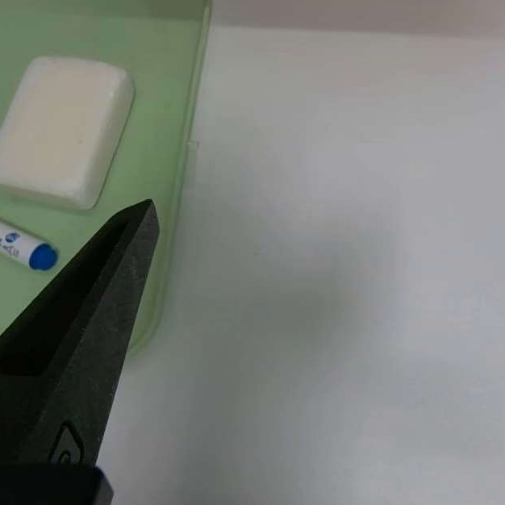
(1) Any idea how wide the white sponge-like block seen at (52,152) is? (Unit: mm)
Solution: 63 millimetres
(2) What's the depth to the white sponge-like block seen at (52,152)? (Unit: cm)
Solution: 28.9 centimetres
